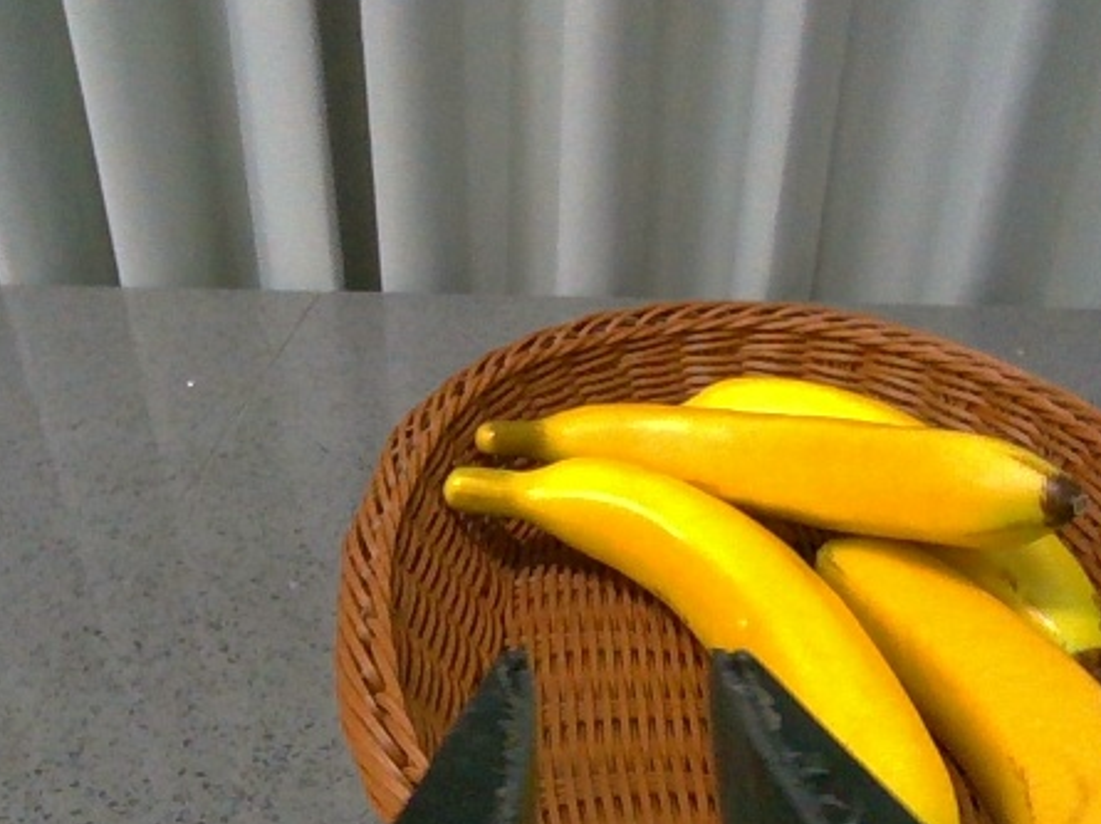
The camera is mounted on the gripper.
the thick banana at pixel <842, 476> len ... 19cm
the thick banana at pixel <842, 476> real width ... 3cm
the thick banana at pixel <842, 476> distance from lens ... 30cm
